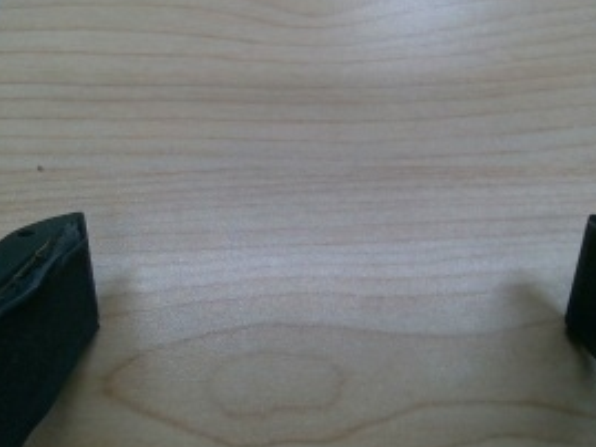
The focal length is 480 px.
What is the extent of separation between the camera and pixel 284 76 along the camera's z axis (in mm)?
122

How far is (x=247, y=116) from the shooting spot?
11.7 centimetres

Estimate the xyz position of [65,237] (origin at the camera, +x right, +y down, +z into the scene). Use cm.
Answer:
(-3.8, 0.2, 7.6)

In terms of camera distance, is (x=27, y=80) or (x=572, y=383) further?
(x=27, y=80)

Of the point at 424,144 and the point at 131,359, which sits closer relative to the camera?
the point at 131,359

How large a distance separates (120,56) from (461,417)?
4.58 inches

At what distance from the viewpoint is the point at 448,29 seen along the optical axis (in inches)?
5.07

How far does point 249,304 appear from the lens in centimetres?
9.8

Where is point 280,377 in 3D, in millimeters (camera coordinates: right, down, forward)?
(-4, 30, 93)

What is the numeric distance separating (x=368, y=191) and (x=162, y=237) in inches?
1.84

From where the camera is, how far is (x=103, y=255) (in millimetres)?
102

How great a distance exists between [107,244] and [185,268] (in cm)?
1.8

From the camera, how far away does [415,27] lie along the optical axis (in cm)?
12.9

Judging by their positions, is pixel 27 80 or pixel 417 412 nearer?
pixel 417 412

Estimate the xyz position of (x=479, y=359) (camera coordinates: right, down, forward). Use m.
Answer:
(0.035, 0.027, 0.095)

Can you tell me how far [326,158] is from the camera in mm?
113

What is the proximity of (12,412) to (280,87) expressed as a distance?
0.295ft

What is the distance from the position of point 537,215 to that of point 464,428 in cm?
4.8

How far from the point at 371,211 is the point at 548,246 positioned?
1.50 inches

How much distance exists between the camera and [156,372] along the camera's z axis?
0.093m

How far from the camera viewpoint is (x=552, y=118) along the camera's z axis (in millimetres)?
118
